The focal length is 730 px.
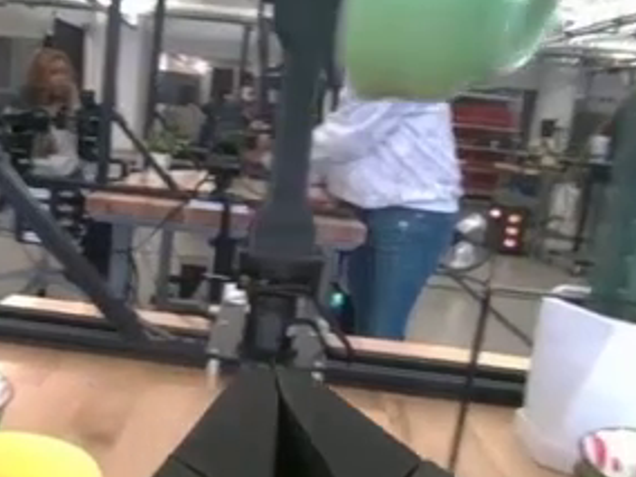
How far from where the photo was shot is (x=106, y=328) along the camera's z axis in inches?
31.20

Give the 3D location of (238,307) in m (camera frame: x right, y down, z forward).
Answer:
(-0.086, 0.074, 0.760)

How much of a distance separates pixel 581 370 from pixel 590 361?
0.037ft

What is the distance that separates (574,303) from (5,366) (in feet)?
1.760

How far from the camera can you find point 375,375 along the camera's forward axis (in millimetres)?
772

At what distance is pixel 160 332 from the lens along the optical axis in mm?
778

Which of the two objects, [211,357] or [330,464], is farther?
[211,357]

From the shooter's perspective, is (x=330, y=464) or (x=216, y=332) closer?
(x=330, y=464)

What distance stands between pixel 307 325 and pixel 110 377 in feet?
0.691

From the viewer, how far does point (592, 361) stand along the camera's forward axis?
1.978 feet

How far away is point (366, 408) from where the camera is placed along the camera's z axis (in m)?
0.713

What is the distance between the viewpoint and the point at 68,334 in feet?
2.512

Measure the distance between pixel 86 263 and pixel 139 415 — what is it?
20.1 centimetres

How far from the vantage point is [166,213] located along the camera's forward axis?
1869 millimetres

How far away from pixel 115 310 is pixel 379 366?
29.3cm

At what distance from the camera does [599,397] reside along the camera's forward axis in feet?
1.984

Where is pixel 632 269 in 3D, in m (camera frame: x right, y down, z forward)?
(0.240, 0.026, 0.603)

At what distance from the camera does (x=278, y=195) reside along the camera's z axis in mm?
713

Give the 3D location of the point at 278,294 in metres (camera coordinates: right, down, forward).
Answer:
(-0.042, 0.057, 0.737)

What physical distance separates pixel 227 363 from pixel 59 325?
7.84 inches
